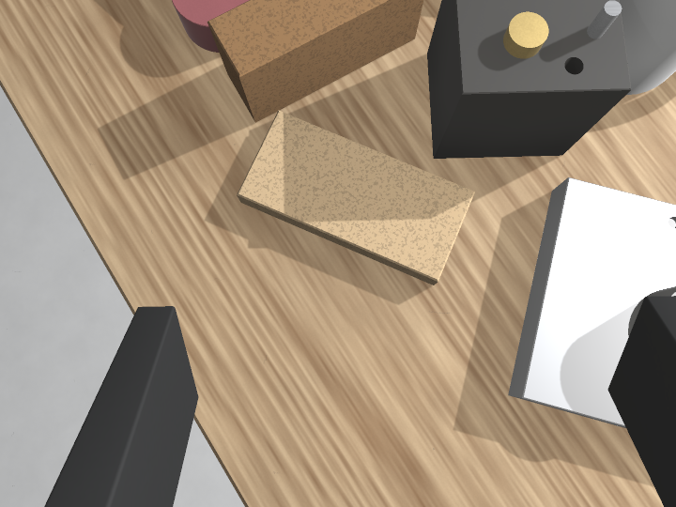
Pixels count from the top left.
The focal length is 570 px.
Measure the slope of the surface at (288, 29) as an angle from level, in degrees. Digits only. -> 0
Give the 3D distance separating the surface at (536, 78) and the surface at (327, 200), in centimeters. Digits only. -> 11.1
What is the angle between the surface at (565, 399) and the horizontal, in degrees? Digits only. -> 0
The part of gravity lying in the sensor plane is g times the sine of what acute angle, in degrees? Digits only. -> 11
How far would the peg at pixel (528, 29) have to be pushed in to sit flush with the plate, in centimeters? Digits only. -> 0.8
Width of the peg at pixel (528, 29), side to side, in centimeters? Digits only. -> 1.6
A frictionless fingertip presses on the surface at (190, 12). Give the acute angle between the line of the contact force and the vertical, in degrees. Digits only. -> 0
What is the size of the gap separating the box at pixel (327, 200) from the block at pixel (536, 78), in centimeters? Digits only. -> 1.4
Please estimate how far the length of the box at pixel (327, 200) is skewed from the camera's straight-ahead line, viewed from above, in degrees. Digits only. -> 64
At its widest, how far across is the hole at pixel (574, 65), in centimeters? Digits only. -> 0.8
